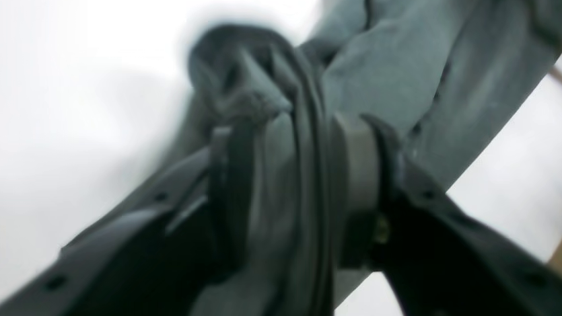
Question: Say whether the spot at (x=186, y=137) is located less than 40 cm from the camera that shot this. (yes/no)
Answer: yes

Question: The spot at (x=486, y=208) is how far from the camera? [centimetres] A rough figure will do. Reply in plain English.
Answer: Estimated at 24 cm.

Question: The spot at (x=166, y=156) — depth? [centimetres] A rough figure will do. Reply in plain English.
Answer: Somewhere near 22 cm.

